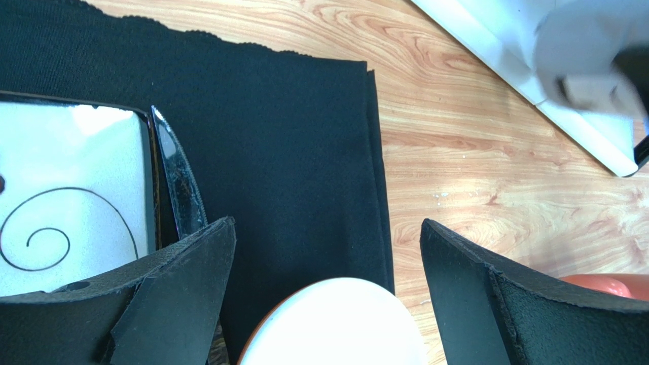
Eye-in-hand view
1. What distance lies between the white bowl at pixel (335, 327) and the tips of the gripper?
7.8 cm
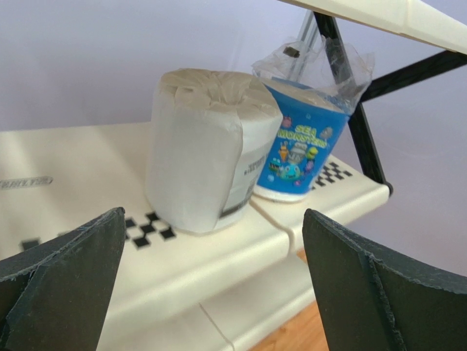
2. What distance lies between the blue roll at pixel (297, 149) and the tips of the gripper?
18.7 cm
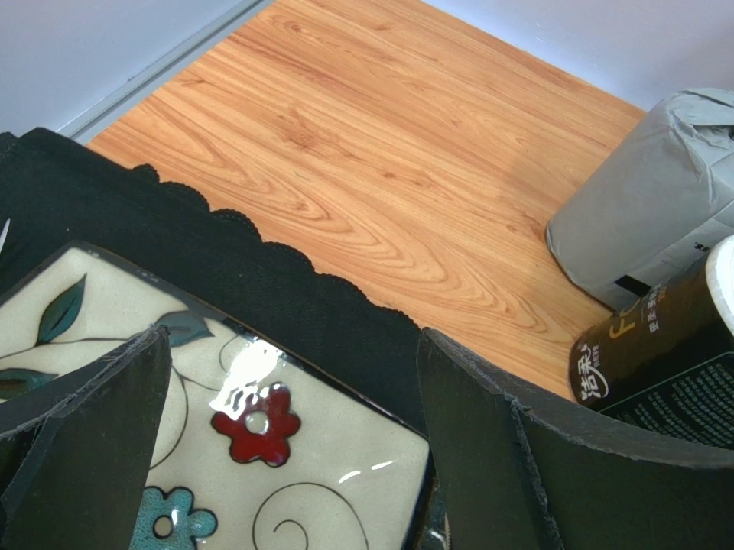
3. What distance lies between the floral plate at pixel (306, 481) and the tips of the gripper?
9.8 cm
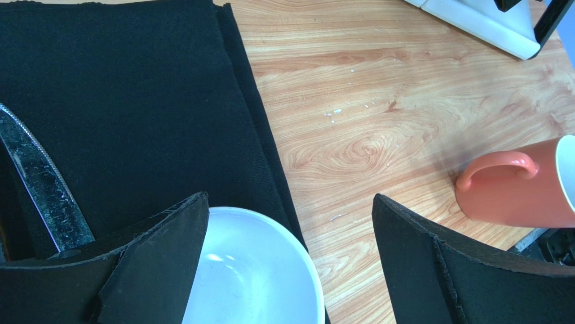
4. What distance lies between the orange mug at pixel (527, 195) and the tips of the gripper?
23.8 cm
